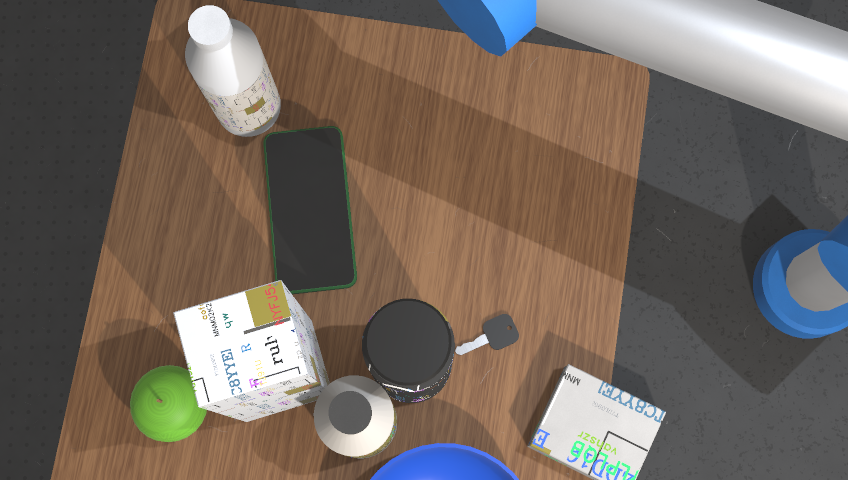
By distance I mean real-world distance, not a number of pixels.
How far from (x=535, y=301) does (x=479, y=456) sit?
0.141m

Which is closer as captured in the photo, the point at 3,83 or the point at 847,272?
the point at 847,272

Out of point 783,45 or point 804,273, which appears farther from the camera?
point 804,273

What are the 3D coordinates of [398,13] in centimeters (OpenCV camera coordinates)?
(-2.2, -19.9, 101.8)

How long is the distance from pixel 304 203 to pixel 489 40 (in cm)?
37.7

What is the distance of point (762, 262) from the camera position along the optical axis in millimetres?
947

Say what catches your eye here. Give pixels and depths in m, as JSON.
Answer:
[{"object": "jar", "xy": [409, 349], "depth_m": 0.803}]

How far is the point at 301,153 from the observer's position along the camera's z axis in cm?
98.3

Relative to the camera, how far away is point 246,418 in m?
0.916

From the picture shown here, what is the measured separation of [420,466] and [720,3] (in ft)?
1.560

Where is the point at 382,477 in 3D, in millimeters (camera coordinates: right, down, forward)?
(-33, 186, 907)

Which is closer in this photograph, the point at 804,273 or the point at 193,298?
the point at 804,273

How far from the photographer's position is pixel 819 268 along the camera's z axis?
0.853 metres

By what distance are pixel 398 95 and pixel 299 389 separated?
29.7 cm

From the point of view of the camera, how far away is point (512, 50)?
3.312 ft

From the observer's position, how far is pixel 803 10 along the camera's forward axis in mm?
1016

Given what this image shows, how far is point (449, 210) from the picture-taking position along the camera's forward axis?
98.1cm

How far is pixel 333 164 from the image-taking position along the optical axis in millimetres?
981
